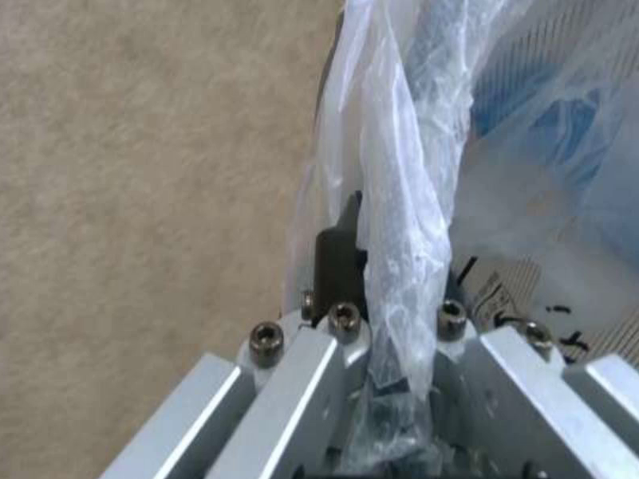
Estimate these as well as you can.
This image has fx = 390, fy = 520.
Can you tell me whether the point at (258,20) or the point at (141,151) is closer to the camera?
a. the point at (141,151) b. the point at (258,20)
a.
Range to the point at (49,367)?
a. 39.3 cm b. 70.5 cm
a.
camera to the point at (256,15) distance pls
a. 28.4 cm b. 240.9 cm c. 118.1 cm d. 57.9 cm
d.
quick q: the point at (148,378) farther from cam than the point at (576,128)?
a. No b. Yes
b.
